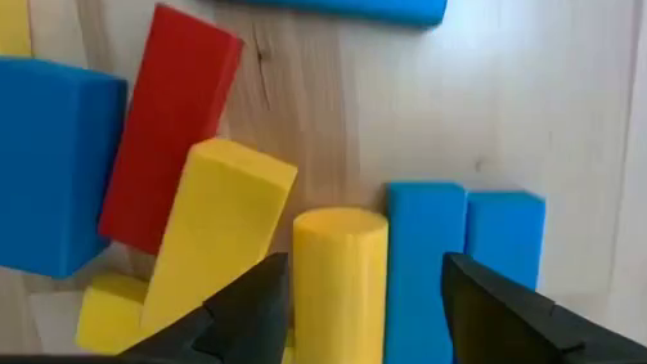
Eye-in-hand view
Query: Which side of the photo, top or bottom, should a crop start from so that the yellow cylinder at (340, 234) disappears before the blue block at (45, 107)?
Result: bottom
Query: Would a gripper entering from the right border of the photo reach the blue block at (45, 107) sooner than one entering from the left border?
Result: no
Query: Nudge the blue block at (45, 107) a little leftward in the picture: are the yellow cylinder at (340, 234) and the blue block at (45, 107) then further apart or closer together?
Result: further apart
